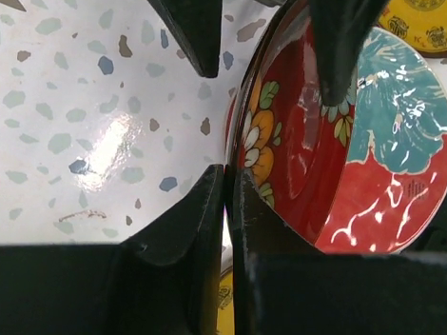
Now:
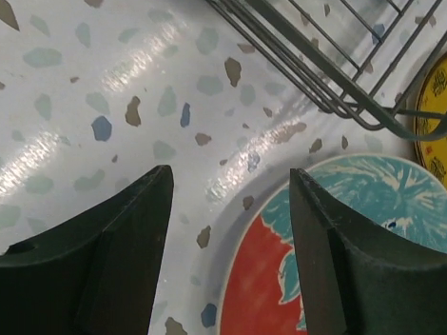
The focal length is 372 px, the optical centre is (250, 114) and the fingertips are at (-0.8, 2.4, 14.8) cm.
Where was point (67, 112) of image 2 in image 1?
[78, 60]
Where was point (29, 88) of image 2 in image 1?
[46, 50]
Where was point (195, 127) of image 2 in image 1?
[174, 45]
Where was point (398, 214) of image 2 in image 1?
[366, 72]
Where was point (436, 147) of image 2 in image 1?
[392, 7]
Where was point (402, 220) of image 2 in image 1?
[371, 76]
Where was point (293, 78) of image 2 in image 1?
out of view
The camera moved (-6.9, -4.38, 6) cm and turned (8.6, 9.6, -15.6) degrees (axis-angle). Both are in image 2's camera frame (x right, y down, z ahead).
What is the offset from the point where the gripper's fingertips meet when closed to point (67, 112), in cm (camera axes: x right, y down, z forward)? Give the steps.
In image 1: (78, 60)
Lens distortion: small
Without the rotation = (78, 60) rotated by (-8.6, -9.6, 15.6) degrees = (16, 57)
Shift in y = 57 - 112 = -55 px
Pixels from centre = 57 - 114 = -57 px
Depth = (focal length · move down - pixels from centre · move ahead) / shift = (372 · (-4.38) - (-57) · 6) / (-55) = (-1629.36 - (-342)) / (-55) = -1287.36 / (-55) = 23.4 cm
Right of the camera = (x - centre x) · depth / focal length = (67 - 250) · 23.4 / 372 = -11.5 cm
Down from the camera = (y - centre y) · depth / focal length = (112 - 114) · 23.4 / 372 = -0.1 cm
From the fingertips = (right, down, depth) - fingertips = (-11.5, -0.1, 23.4) - (-0.8, 2.4, 14.8) = (-10.7, -2.5, 8.6) cm
Between the fingers? no
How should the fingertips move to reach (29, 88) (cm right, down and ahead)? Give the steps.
In image 1: (46, 50)
Lens distortion: small
Without the rotation = (46, 50) rotated by (-8.6, -9.6, 15.6) degrees = (-16, 37)
Shift in y = 37 - 88 = -51 px
Pixels from centre = 37 - 114 = -77 px
Depth = (focal length · move down - pixels from centre · move ahead) / shift = (372 · (-4.38) - (-77) · 6) / (-51) = (-1629.36 - (-462)) / (-51) = -1167.36 / (-51) = 22.9 cm
Right of the camera ≈ -13.8 cm
Down from the camera ≈ -1.6 cm
From the fingertips = (right, down, depth) - fingertips = (-13.8, -1.6, 22.9) - (-0.8, 2.4, 14.8) = (-13.0, -4.0, 8.1) cm
Between the fingers? no
